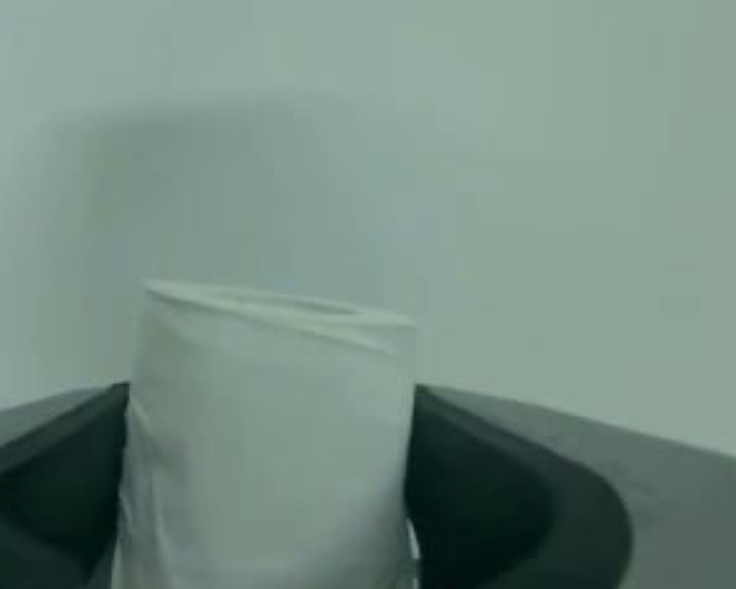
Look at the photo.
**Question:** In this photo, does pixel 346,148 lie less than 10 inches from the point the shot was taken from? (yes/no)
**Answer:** yes

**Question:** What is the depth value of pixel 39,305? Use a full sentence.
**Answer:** The range from the camera to pixel 39,305 is 8 inches.

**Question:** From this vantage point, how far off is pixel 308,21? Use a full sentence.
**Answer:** Pixel 308,21 has a depth from the camera of 9 inches.

